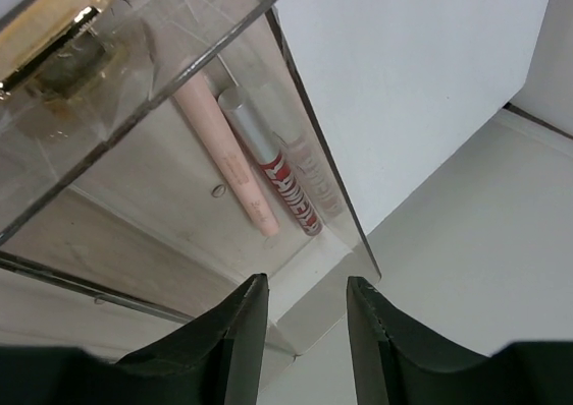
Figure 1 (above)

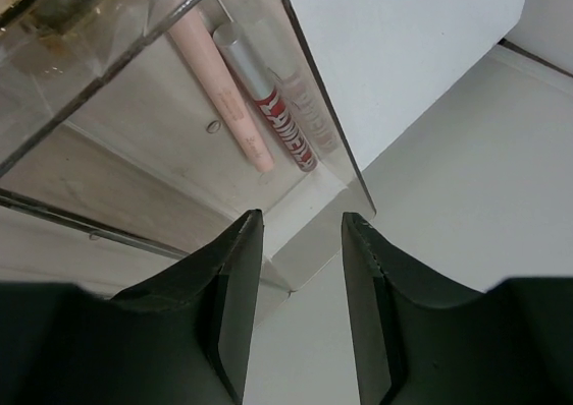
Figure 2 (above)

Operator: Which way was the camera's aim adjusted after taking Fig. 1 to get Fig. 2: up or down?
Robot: down
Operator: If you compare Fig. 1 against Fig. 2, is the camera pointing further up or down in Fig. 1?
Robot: up
